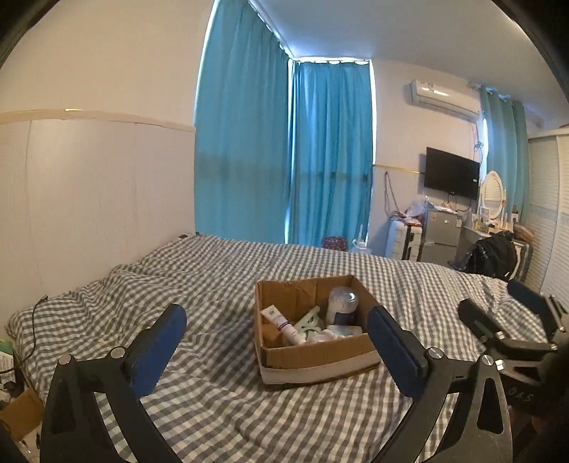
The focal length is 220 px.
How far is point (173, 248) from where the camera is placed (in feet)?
2.278

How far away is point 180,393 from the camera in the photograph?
21.8 cm

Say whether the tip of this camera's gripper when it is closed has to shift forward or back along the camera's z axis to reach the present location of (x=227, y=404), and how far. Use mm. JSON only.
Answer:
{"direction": "forward", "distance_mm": 107}

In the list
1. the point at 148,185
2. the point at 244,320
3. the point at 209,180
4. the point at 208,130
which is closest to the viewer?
the point at 244,320

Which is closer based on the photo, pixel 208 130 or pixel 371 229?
pixel 208 130

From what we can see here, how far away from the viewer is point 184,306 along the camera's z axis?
17.96 inches

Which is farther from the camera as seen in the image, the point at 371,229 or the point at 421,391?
the point at 371,229

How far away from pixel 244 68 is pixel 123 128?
3.453 ft

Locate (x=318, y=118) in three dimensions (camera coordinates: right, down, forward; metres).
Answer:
(0.452, -1.332, 2.038)

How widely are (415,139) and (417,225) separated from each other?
3.020 ft

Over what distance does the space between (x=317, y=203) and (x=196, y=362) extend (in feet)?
7.106

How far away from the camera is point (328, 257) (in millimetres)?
695

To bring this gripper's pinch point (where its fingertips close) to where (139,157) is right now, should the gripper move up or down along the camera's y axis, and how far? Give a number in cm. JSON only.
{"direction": "up", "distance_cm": 30.9}

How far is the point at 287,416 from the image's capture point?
0.226 meters

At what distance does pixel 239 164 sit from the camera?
1302mm

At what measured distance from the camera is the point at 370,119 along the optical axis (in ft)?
6.105

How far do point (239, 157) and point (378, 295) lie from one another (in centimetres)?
113.7

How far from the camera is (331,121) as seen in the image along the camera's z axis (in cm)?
201.1

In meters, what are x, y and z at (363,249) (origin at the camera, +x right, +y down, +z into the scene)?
(0.702, 0.049, 1.662)

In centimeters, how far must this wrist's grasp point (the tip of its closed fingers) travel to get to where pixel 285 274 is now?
48.8

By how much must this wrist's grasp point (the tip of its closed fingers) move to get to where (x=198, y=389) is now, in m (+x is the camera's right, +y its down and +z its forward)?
(-0.109, 0.171, 0.116)

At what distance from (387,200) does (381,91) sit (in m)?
1.187

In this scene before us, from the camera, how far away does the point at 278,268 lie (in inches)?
24.93

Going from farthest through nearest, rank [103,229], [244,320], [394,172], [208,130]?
[394,172] → [208,130] → [103,229] → [244,320]

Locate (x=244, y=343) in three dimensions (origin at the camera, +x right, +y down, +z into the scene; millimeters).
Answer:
(-58, 182, 370)

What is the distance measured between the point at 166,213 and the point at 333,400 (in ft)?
2.496

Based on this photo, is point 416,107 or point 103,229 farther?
point 416,107
